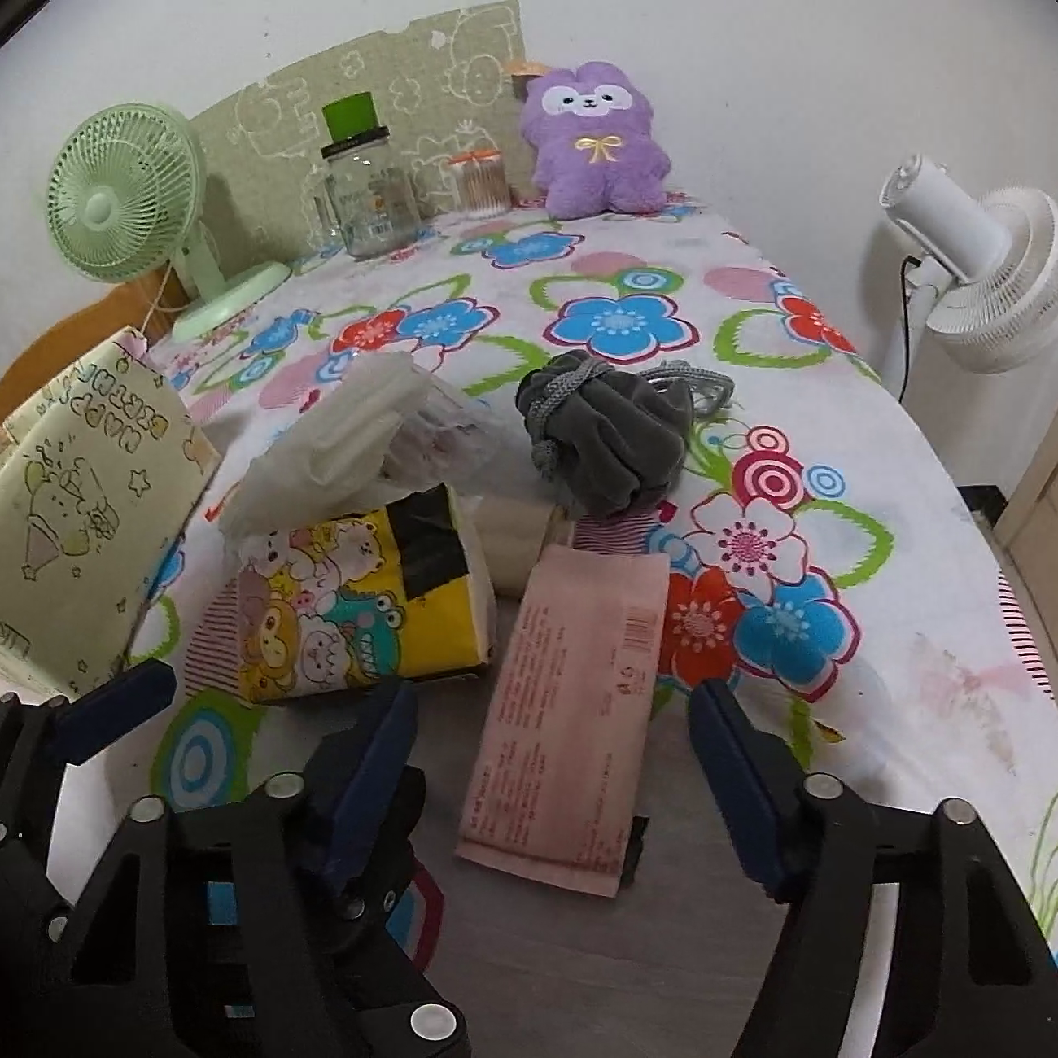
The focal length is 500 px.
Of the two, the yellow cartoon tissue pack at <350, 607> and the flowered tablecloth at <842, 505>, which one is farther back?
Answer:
The flowered tablecloth.
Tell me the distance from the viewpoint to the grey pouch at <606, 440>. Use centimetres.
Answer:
15.0 cm.
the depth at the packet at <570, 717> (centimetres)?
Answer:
11.7 cm.
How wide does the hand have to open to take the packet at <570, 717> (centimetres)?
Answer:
3.9 cm.
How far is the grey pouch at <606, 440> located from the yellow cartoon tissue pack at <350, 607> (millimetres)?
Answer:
89 mm.
